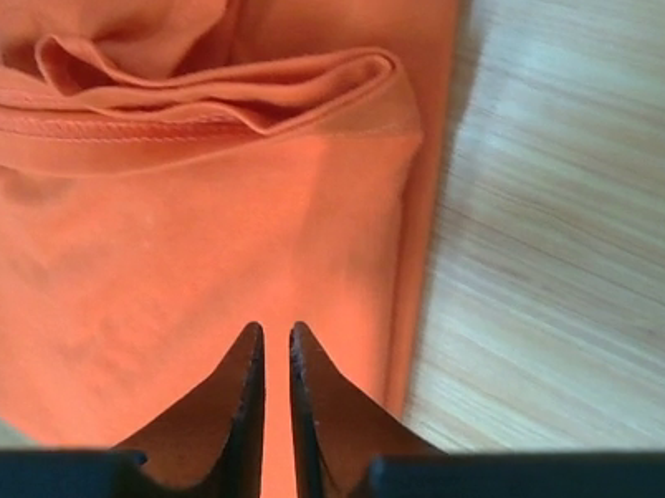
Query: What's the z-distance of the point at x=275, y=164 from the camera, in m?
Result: 0.17 metres
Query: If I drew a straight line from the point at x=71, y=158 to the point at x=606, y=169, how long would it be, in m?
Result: 0.14 metres
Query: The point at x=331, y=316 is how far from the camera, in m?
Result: 0.18 metres
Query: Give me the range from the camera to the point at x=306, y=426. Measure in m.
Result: 0.09 metres
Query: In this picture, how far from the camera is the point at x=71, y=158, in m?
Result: 0.18 metres
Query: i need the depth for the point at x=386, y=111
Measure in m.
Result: 0.14 metres
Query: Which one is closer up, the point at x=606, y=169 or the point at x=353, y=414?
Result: the point at x=353, y=414
